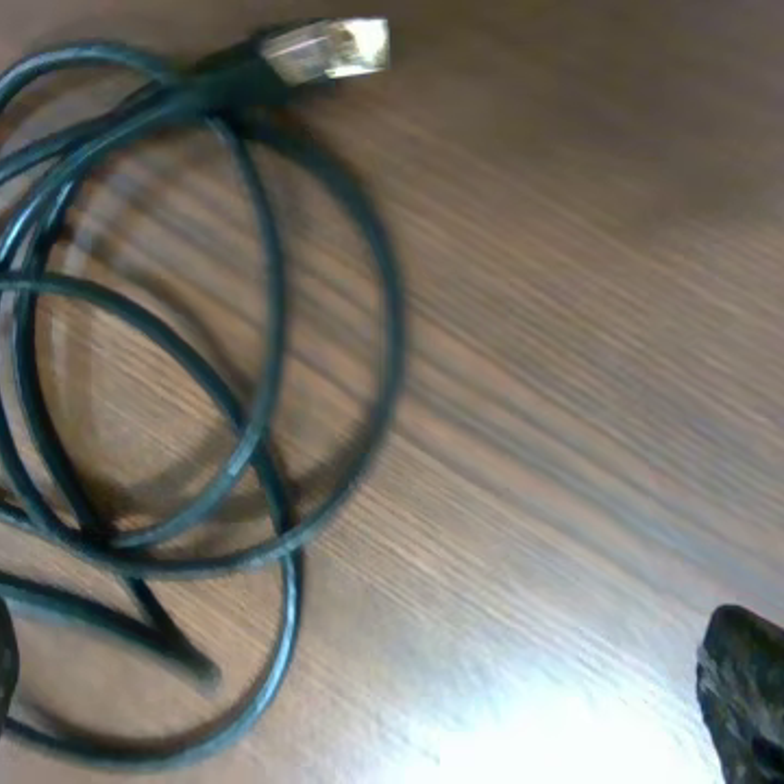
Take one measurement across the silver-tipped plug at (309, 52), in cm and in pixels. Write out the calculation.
Physical size ≈ 3.0 cm
Edge pixels: (267, 59), (388, 41)
Apparent size = √((388 − 267)² + (59 − 41)²) = 122 px
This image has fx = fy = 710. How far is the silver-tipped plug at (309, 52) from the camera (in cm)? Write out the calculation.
Depth = focal length × physical size ÷ apparent size = 710 × 3.0 ÷ 122 = 17.5 cm
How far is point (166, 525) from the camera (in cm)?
20.0
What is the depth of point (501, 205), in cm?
17.6
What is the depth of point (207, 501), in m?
0.194
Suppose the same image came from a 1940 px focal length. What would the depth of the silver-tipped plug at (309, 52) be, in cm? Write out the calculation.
Depth = focal length × physical size ÷ apparent size = 1940 × 3.0 ÷ 122 = 47.7 cm
